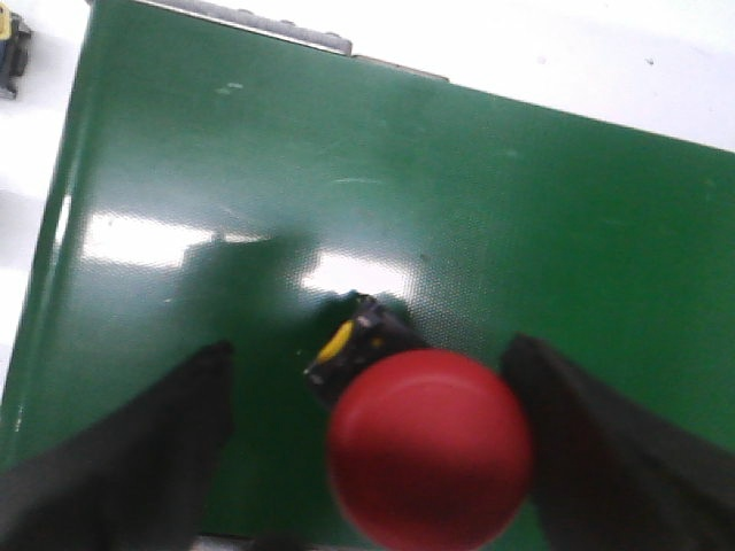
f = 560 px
### For this image, is the camera closer to the spot at pixel (374,440) or not, when compared with the spot at pixel (90,519)?
No.

### How far do you reckon the spot at pixel (90,519) is from the spot at pixel (465,230)?
13.4 cm.

### What is the distance between the camera and the spot at pixel (222,242)?
16.8 cm.

### Estimate the camera's range to the spot at pixel (465,230).
18.1 cm.

### The spot at pixel (374,440) and the spot at pixel (363,79): distance?
11.5 cm.

### Depth-wise, the spot at pixel (453,72) or the spot at pixel (363,79): which comes first?
The spot at pixel (363,79).

